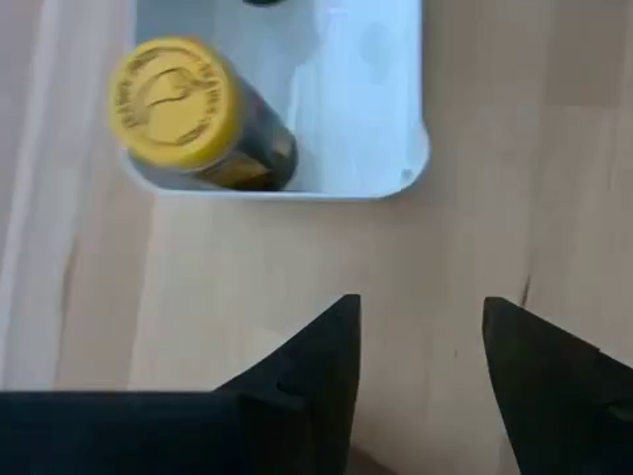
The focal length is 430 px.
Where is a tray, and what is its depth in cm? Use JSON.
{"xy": [326, 53], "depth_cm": 26.7}
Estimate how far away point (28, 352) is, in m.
0.272
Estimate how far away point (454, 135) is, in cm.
26.6
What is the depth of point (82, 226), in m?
0.273
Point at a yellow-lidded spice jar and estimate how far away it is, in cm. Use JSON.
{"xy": [198, 126], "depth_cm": 15.7}
